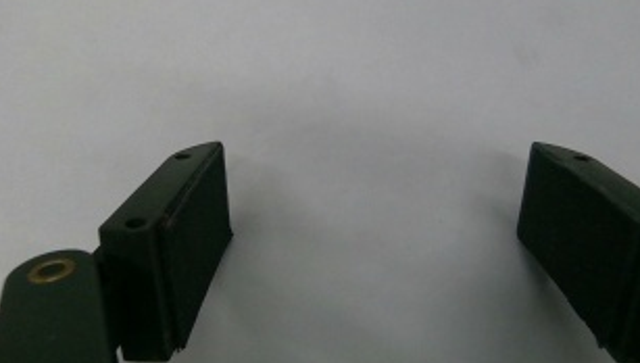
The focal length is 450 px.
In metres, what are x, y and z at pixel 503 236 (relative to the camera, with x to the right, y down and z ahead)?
(0.044, 0.013, 0.107)

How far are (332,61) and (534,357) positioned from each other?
0.089 meters

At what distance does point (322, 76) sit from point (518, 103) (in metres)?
0.055

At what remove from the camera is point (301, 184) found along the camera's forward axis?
0.374 feet

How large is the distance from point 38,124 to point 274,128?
6.3cm

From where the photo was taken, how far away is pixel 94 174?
0.116 meters

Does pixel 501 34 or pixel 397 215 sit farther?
pixel 501 34

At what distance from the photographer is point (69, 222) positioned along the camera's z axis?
11.1cm

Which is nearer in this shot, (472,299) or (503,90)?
(472,299)

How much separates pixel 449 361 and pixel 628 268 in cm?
4.4

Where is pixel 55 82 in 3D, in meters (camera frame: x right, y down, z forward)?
(-0.074, -0.028, 0.128)

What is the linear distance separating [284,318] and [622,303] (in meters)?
0.064

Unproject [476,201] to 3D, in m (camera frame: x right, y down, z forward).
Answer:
(0.039, 0.005, 0.111)

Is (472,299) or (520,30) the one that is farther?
(520,30)

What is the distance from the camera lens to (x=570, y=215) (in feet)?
0.254

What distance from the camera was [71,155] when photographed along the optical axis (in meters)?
0.118

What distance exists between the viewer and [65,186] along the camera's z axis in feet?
0.376

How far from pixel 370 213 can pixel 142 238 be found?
0.060 m

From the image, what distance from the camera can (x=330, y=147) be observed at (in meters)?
0.118

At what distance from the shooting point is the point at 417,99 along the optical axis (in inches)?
4.85

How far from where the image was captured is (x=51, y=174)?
116 mm
